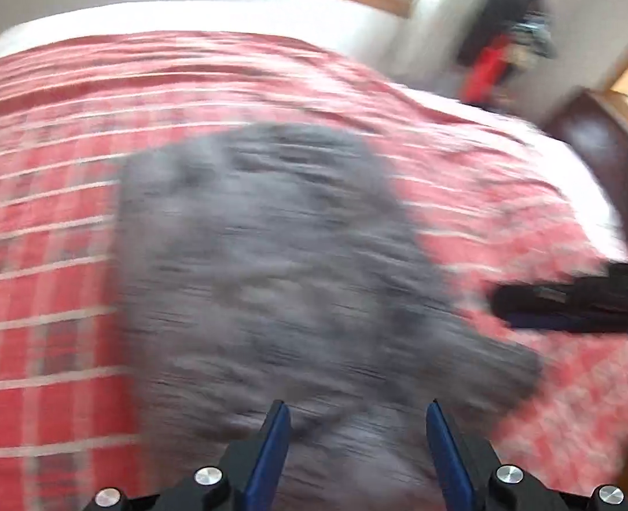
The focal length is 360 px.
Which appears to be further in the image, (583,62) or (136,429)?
(583,62)

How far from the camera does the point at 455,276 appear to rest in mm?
384

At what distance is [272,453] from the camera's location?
0.09 m

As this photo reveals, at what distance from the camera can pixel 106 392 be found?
8.21 inches

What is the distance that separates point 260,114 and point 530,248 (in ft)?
1.46

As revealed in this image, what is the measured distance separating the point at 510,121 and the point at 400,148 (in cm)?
199.4

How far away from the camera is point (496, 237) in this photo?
48.8 cm

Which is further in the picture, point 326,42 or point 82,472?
point 326,42

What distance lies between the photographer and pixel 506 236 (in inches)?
19.23

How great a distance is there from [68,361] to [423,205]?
1.415 feet

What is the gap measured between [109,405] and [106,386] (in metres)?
0.01

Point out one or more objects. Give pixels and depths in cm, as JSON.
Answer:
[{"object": "dark wooden headboard", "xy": [608, 152], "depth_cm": 167.1}]

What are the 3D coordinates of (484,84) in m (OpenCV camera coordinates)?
(1.056, -1.175, 1.963)

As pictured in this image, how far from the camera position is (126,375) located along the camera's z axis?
0.726 ft

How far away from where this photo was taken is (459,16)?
5.435ft

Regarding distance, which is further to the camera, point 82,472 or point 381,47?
point 381,47

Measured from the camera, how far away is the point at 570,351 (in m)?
0.39

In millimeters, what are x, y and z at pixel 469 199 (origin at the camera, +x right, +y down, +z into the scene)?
(246, -97, 530)
